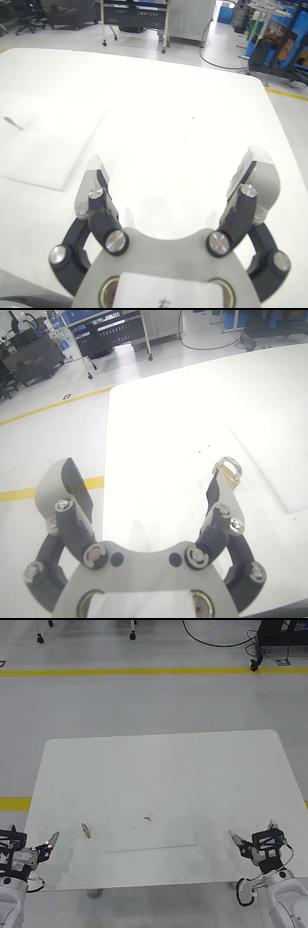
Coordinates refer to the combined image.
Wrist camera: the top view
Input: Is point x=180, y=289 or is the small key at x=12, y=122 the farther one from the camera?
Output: the small key at x=12, y=122
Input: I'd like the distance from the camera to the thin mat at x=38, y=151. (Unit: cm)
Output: 25.2 centimeters
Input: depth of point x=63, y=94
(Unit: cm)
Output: 34.0 centimeters
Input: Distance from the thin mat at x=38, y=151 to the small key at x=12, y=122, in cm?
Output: 11.4 centimeters
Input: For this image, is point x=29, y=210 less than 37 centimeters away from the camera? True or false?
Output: true
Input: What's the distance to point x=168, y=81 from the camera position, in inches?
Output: 14.9 inches
